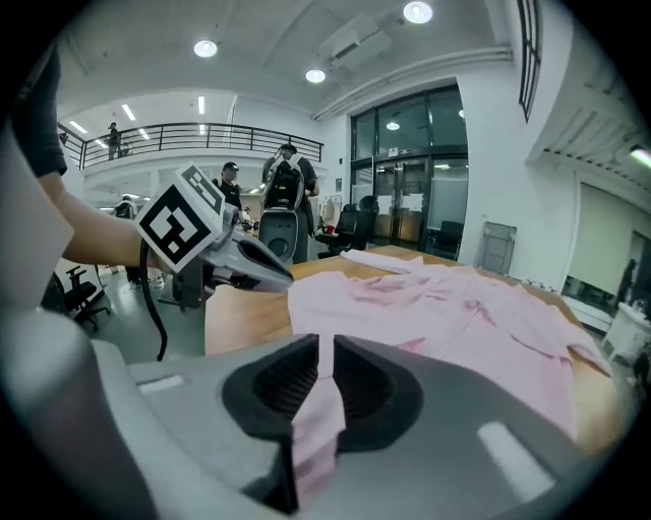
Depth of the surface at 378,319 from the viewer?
About 0.28m.
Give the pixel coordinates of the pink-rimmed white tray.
No pink-rimmed white tray in view.
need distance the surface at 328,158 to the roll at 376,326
Not in view.
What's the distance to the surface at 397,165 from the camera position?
About 3.57m.
